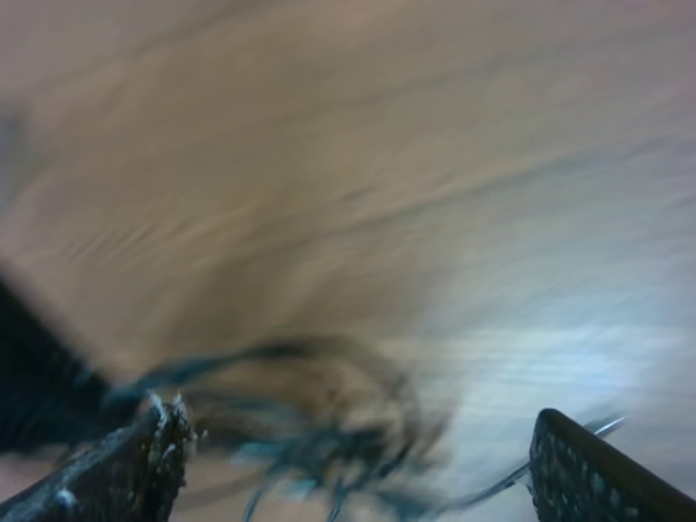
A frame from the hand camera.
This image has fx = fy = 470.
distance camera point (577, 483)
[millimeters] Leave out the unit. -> 74
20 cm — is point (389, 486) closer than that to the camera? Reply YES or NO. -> NO
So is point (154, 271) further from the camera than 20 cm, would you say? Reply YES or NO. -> YES
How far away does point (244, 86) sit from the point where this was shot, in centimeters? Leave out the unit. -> 48.6
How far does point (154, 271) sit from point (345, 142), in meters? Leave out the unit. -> 0.224
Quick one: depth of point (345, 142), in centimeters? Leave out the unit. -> 40.3
